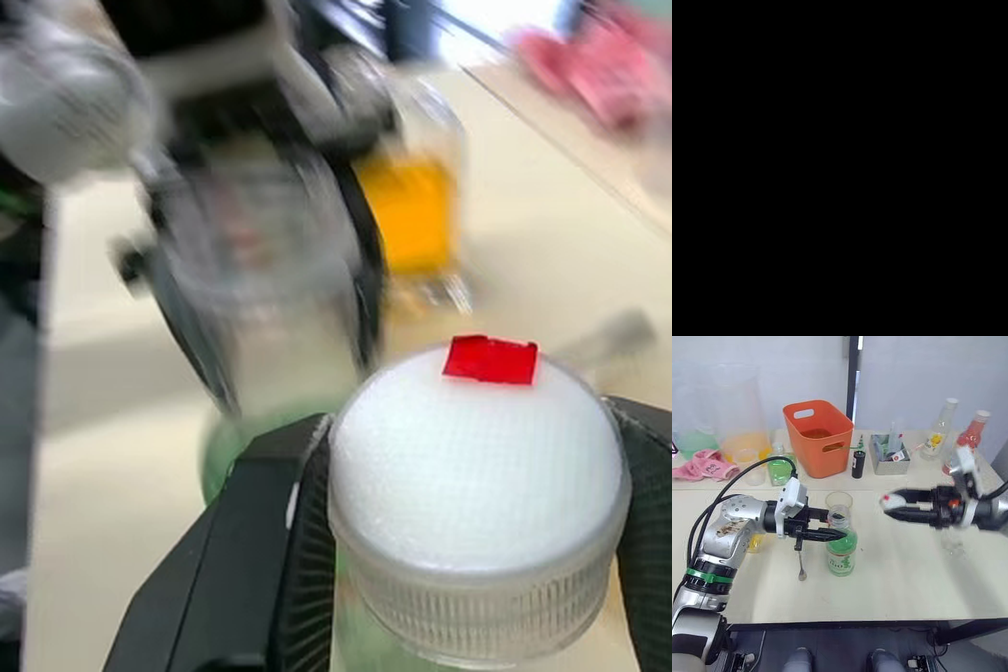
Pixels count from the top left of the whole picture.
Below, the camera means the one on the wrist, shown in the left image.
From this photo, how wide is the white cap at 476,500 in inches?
~1.3 inches
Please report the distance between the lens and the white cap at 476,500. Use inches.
~3.3 inches
